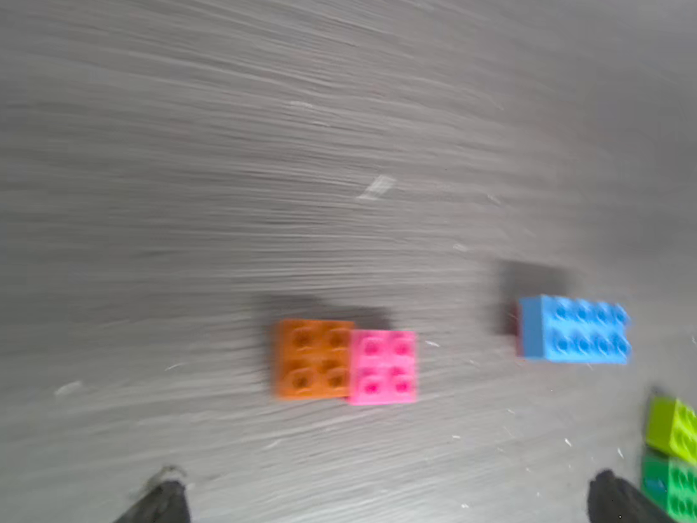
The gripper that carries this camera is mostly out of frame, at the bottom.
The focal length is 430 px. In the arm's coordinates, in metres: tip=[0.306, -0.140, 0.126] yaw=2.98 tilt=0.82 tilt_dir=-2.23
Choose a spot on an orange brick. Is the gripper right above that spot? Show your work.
Orange brick: at (311, 344)
Where the gripper would land: (272, 438)
Gap right in the picture ~ 0.010 m
Gap up in the picture ~ 0.038 m
Picture right, in the arm's axes = (cos(yaw), sin(yaw)) = (cos(2.98), sin(2.98)) = (-0.987, 0.161)
Picture up, in the arm's axes = (-sin(yaw), cos(yaw)) = (-0.161, -0.987)
Move = gap right * picture right + gap up * picture up = 0.010 * (-0.987, 0.161) + 0.038 * (-0.161, -0.987) = (-0.016, -0.036) m
New position = tip + move = (0.306, -0.140) + (-0.016, -0.036) = (0.290, -0.176) m
Distance to move = sqrt((-0.016)**2 + (-0.036)**2) = 0.039 m
Lined up (within 0.02 m)? 0.039 >= 0.02, so no
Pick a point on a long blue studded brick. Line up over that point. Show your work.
Long blue studded brick: at (570, 330)
Where the gripper would land: (272, 438)
Gap right in the picture ~ 0.147 m
Gap up in the picture ~ 0.047 m
Picture right, in the arm's axes = (cos(yaw), sin(yaw)) = (cos(2.98), sin(2.98)) = (-0.987, 0.161)
Picture up, in the arm's axes = (-sin(yaw), cos(yaw)) = (-0.161, -0.987)
Move = gap right * picture right + gap up * picture up = 0.147 * (-0.987, 0.161) + 0.047 * (-0.161, -0.987) = (-0.153, -0.023) m
New position = tip + move = (0.306, -0.140) + (-0.153, -0.023) = (0.153, -0.163) m
Distance to move = sqrt((-0.153)**2 + (-0.023)**2) = 0.155 m
Lined up already (within 0.02 m)? 0.155 >= 0.02, so no
